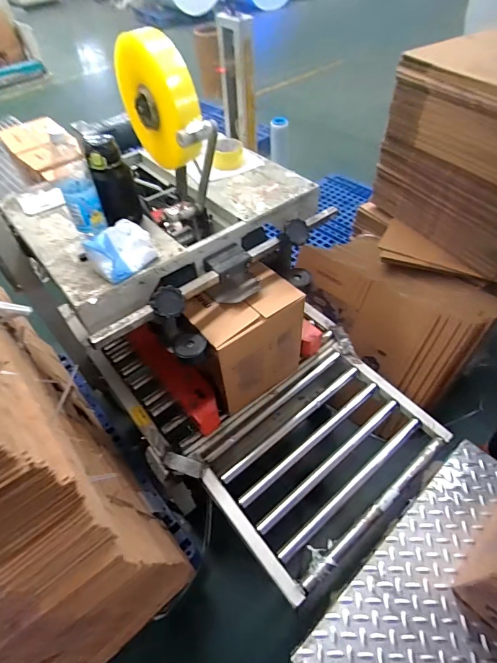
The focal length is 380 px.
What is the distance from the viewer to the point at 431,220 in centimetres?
127.3

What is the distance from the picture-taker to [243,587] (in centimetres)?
131.0

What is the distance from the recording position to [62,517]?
0.540 meters

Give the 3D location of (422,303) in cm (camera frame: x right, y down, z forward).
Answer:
(58.2, -9.4, 126.0)

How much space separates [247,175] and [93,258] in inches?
19.67

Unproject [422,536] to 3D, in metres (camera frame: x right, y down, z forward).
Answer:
(0.416, 0.489, 0.897)

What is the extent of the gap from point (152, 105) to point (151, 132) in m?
0.071

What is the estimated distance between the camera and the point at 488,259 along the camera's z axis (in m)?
1.149

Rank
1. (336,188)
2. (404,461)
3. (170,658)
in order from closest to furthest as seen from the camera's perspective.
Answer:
1. (404,461)
2. (170,658)
3. (336,188)

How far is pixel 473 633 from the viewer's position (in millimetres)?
789

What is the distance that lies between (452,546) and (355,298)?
847mm

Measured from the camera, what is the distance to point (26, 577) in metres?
0.553

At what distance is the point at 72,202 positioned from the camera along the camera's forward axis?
77.3 cm

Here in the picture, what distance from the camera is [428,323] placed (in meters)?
1.258

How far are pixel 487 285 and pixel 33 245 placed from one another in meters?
1.304

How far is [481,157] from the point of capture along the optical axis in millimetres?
1027

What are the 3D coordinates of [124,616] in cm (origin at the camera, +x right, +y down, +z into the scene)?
(-31.8, 73.3, 96.8)

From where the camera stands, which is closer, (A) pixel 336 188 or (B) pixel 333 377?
(B) pixel 333 377

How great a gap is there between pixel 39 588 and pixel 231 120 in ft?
4.021

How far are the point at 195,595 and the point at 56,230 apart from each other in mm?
1287

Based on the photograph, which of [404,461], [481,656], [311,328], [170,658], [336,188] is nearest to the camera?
[481,656]

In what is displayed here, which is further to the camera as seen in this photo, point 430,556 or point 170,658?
point 170,658

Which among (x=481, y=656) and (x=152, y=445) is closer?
(x=481, y=656)
